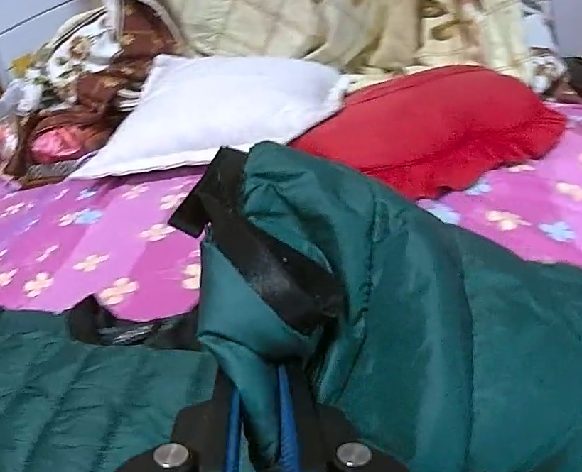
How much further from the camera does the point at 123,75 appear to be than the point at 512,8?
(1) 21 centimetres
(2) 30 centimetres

1

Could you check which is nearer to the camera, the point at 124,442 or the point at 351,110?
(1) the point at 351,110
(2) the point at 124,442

2

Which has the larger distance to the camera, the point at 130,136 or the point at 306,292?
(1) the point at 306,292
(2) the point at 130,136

2

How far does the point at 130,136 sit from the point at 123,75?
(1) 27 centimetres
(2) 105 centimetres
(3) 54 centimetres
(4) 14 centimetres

1

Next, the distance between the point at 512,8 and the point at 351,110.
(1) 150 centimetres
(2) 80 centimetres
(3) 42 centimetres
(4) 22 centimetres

3

